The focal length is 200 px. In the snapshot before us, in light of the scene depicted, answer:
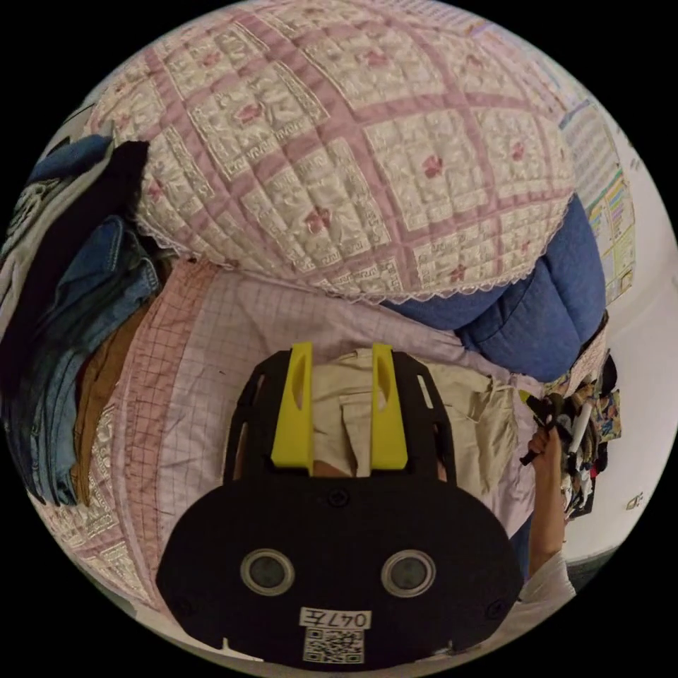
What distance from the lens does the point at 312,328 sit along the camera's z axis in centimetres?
49.1

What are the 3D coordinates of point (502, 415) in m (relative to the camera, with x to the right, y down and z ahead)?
(0.773, 0.334, 0.744)

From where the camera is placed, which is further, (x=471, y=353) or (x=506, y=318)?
(x=471, y=353)

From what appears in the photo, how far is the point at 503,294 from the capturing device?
0.634m

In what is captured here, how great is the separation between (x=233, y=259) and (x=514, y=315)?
3.326 ft

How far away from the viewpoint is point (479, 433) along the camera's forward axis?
63.9 centimetres

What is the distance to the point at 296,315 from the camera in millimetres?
487

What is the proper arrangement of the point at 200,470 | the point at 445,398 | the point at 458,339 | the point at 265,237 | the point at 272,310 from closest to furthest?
1. the point at 200,470
2. the point at 265,237
3. the point at 272,310
4. the point at 445,398
5. the point at 458,339

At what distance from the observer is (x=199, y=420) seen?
31.5 cm

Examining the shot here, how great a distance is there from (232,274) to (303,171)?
0.312 metres

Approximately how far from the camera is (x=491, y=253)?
398mm

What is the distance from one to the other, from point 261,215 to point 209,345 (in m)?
0.290

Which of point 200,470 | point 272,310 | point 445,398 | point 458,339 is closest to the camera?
point 200,470

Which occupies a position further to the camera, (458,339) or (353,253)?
(458,339)

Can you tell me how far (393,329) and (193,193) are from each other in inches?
24.54

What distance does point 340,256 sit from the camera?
1.334ft

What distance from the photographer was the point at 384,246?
38.5 centimetres

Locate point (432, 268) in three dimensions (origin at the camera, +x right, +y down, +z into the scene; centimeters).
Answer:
(21.5, -18.7, 42.9)

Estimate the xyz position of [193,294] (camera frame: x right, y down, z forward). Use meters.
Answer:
(-0.359, -0.125, 0.388)

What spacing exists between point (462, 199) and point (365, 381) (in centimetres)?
48.5

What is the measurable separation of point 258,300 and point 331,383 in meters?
0.272

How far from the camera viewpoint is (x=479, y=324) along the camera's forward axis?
743 millimetres

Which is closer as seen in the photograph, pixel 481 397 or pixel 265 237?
pixel 265 237
